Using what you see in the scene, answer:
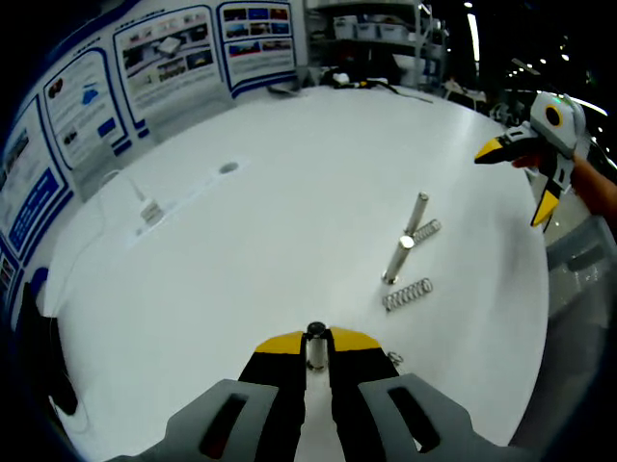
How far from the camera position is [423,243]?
0.710ft

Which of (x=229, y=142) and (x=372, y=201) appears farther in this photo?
(x=229, y=142)

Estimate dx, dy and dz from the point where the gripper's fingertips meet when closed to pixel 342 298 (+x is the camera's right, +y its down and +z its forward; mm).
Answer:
(25, 0, 66)

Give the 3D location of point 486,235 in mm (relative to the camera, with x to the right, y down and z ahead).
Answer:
(250, -1, 214)

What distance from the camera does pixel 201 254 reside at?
225 mm

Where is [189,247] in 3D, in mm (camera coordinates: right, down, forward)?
(-160, 16, 234)

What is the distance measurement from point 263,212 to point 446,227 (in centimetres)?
24.7

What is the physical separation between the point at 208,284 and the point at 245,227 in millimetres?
86

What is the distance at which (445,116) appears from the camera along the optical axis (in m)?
0.62

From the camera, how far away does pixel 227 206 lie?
0.925 ft

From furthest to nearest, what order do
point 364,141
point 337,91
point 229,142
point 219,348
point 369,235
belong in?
point 337,91 > point 229,142 > point 364,141 > point 369,235 > point 219,348

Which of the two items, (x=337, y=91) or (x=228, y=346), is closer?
(x=228, y=346)

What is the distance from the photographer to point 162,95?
3.593 feet

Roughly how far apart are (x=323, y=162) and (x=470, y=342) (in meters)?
0.34

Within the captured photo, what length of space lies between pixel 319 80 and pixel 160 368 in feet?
5.05

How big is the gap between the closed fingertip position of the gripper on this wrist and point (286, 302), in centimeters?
7.2

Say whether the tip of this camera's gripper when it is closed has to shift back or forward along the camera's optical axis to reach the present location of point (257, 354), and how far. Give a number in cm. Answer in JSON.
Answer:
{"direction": "back", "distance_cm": 3.6}

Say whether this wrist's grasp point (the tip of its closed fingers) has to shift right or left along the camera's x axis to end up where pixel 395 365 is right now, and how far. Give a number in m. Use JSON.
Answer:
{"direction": "right", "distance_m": 0.067}

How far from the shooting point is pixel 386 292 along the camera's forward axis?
18.2 centimetres

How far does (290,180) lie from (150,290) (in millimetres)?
259

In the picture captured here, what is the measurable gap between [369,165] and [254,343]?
1.041ft

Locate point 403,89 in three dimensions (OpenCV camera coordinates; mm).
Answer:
(650, -1032, 1066)

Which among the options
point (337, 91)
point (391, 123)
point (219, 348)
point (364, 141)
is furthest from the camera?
point (337, 91)

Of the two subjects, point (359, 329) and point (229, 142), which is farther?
point (229, 142)

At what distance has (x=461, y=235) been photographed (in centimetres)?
21.8

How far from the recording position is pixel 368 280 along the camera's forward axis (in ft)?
0.63

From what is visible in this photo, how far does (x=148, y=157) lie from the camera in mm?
537
